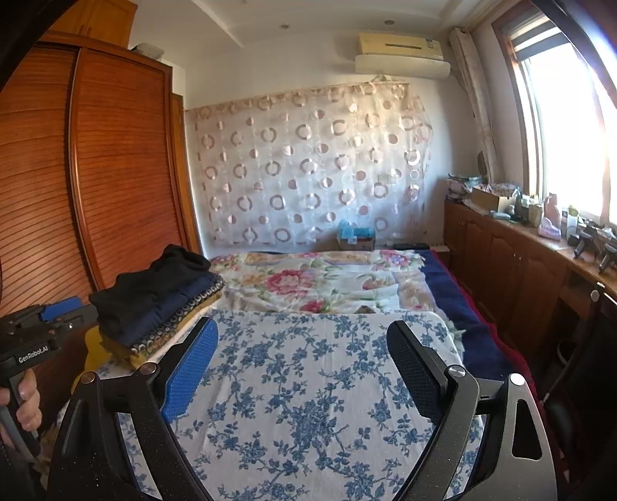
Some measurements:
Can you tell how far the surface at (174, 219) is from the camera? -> ~1.25m
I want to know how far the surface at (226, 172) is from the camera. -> ~2.08m
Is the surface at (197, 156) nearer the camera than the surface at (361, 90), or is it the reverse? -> The surface at (361, 90)
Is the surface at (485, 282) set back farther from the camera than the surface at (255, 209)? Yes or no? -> No
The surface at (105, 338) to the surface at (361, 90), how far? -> ~2.28m
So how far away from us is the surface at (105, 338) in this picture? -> ~0.34m
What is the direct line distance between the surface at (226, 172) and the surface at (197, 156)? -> ~0.37m
